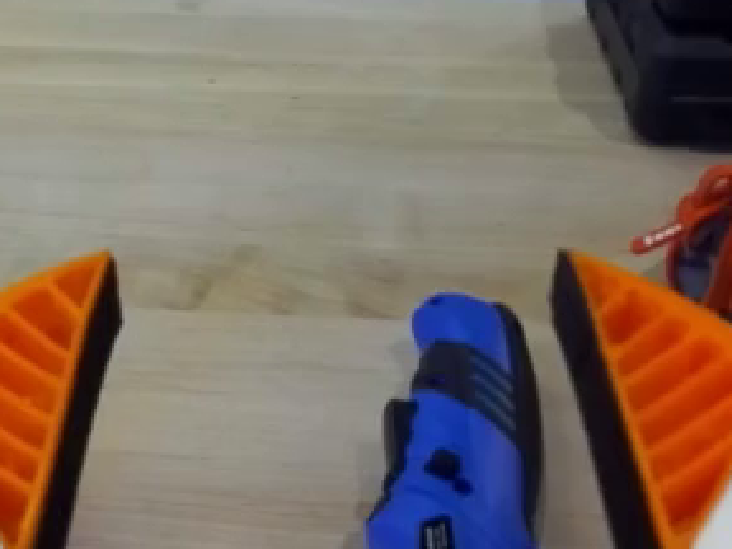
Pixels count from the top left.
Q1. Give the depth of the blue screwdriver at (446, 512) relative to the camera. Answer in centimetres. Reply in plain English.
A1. The camera is separated from the blue screwdriver at (446, 512) by 28.5 cm.

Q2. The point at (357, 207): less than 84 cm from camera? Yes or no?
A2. Yes.

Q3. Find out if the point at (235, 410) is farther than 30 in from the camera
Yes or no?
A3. No.

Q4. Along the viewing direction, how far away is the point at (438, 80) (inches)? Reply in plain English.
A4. The camera is separated from the point at (438, 80) by 21.8 in.

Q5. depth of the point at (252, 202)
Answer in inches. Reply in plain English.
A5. The point at (252, 202) sits 18.2 in from the camera.

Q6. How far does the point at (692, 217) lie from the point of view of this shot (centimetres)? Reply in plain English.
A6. In camera coordinates, the point at (692, 217) has a depth of 36.3 cm.

